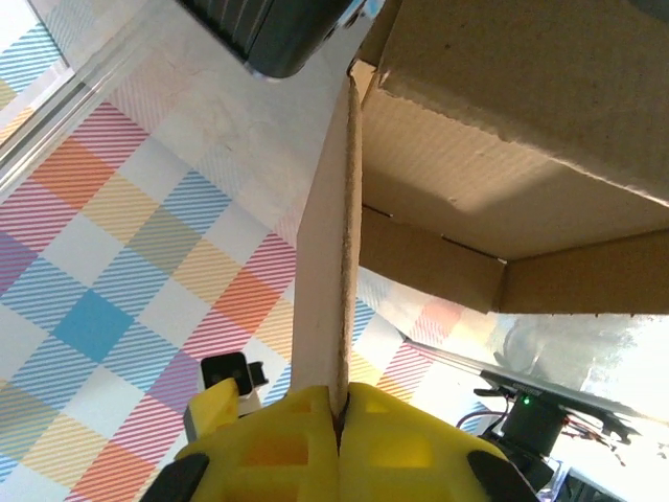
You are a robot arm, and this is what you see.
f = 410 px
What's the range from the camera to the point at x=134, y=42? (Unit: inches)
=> 14.4 inches
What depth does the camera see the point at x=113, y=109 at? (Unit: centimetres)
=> 67.7 centimetres
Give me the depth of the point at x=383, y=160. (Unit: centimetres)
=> 21.2 centimetres
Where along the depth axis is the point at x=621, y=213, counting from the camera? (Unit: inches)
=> 6.9 inches
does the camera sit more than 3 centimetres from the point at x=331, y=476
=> yes
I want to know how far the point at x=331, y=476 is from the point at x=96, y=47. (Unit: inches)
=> 20.5 inches
